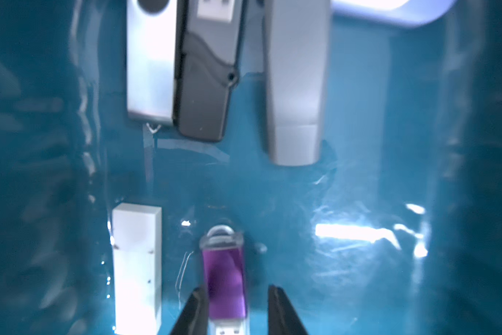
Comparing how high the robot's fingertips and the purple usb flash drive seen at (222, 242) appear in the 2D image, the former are lower.
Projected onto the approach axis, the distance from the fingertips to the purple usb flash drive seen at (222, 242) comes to 0.011 m.
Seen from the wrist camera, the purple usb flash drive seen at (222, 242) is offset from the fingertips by 0.007 m left.
